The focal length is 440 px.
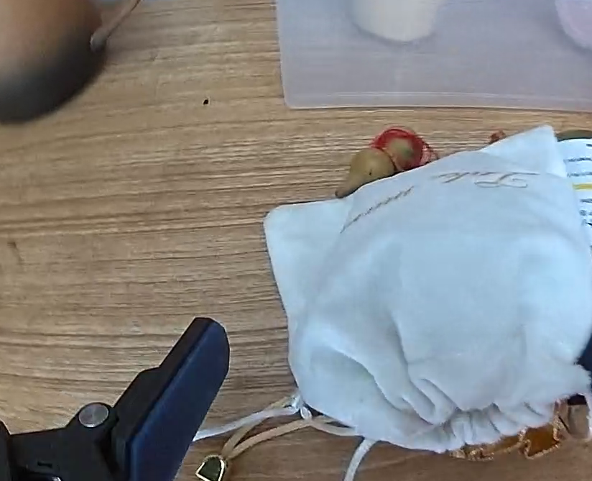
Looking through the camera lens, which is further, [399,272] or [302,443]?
[302,443]

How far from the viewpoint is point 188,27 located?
24.1 cm

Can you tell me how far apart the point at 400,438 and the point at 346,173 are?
0.375 ft

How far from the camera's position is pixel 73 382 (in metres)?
0.138

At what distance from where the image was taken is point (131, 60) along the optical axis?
226 mm

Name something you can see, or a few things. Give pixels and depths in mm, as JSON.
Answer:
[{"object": "wooden desk", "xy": [66, 253], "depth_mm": 165}, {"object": "white drawstring pouch", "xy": [440, 297], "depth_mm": 86}]

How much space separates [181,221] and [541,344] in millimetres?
135

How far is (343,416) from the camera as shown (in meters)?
0.099

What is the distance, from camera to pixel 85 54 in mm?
201

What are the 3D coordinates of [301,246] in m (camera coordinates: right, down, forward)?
(0.002, 0.002, 0.155)

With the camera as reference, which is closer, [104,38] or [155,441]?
[155,441]

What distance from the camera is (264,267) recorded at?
160 mm

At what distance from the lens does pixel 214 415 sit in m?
0.133

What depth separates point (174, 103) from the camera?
0.675 feet

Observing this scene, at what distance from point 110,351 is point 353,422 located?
0.303 feet

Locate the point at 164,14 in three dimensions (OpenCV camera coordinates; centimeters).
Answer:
(-9.3, -14.0, 25.1)

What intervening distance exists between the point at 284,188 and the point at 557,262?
115 mm

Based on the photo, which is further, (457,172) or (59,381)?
(59,381)
